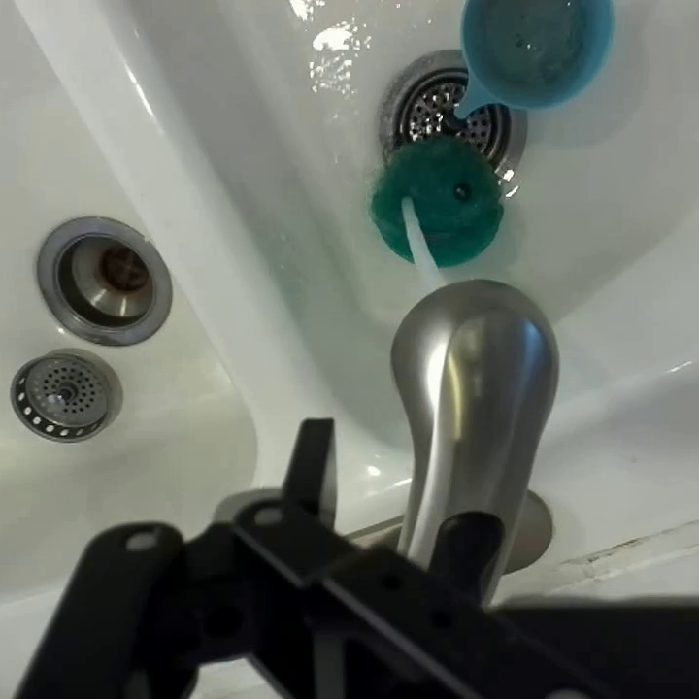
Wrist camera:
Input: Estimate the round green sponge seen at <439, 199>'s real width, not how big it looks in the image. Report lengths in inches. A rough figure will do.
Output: 4 in
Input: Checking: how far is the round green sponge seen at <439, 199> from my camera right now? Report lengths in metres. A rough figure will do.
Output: 0.54 m
